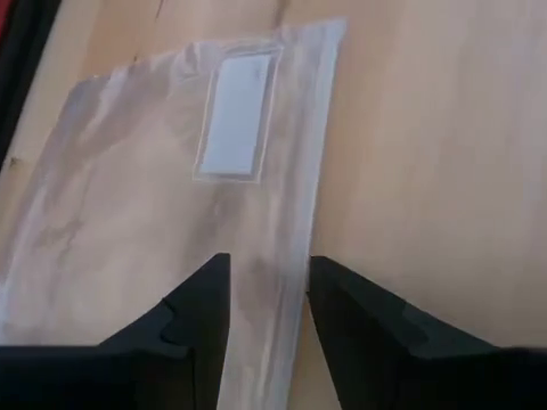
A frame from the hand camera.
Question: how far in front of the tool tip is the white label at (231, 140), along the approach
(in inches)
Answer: 1.3 in

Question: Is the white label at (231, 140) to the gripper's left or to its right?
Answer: Left

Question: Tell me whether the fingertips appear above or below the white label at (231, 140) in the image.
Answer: Below

